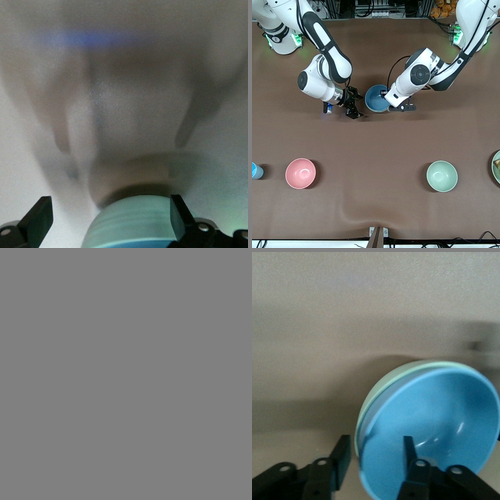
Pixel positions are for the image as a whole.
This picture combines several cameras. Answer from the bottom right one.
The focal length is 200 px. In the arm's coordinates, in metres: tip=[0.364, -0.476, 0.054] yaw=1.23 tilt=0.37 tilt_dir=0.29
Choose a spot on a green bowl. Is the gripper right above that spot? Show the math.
Green bowl: at (376, 392)
Where the gripper would land: (372, 436)
Gap right in the image ≈ 0.004 m
Gap up in the image ≈ 0.047 m
Image right, in the arm's axes = (cos(yaw), sin(yaw)) = (cos(1.23), sin(1.23)) = (0.334, 0.942)
Image up, in the arm's axes = (-sin(yaw), cos(yaw)) = (-0.942, 0.334)
Move = gap right · image right + gap up · image up = 0.004 · (0.334, 0.942) + 0.047 · (-0.942, 0.334) = (-0.043, 0.019) m
New position = tip + move = (0.364, -0.476) + (-0.043, 0.019) = (0.321, -0.457) m
Length of the move = √((-0.043)² + 0.019²) = 0.047 m
Lined up (within 0.02 m)? 0.047 ≥ 0.02, so no
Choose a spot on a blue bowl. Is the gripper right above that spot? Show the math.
Blue bowl: at (439, 422)
Where the gripper would land: (372, 436)
Gap right in the image ≈ 0.077 m
Gap up in the image ≈ -0.010 m, after correcting for the viewing angle (in raw pixels, the point is above the landing spot)
Image right, in the arm's axes = (cos(yaw), sin(yaw)) = (cos(1.23), sin(1.23)) = (0.334, 0.942)
Image up, in the arm's axes = (-sin(yaw), cos(yaw)) = (-0.942, 0.334)
Move = gap right · image right + gap up · image up = 0.077 · (0.334, 0.942) + (-0.010) · (-0.942, 0.334) = (0.035, 0.069) m
New position = tip + move = (0.364, -0.476) + (0.035, 0.069) = (0.399, -0.407) m
Length of the move = √(0.035² + 0.069²) = 0.077 m
Lined up (within 0.02 m)? 0.077 ≥ 0.02, so no
